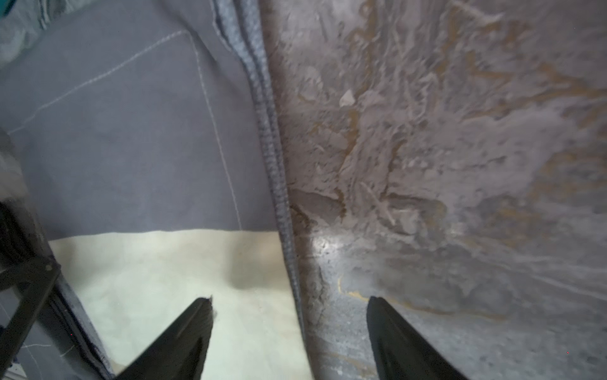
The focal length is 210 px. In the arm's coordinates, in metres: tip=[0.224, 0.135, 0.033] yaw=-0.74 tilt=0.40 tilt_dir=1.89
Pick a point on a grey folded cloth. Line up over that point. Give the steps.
Grey folded cloth: pixel (131, 148)
Spot straight below the gripper: (312, 274)
Gap right in the picture: about -0.088 m
Gap up in the picture: about 0.064 m
Picture right, in the arm's axes = (cos(yaw), sin(yaw)) = (cos(-0.74), sin(-0.74)) = (0.738, -0.674)
Picture up, in the arm's axes = (-sin(yaw), cos(yaw)) = (0.674, 0.738)
Move = gap right * picture right + gap up * picture up = -0.088 * (0.738, -0.674) + 0.064 * (0.674, 0.738) = (-0.022, 0.107) m
New position = tip + move = (0.224, 0.135) + (-0.022, 0.107) = (0.202, 0.242) m
Length of the move = sqrt((-0.022)^2 + 0.107^2) = 0.109 m
Lined up already (within 0.02 m)? 0.109 >= 0.02, so no
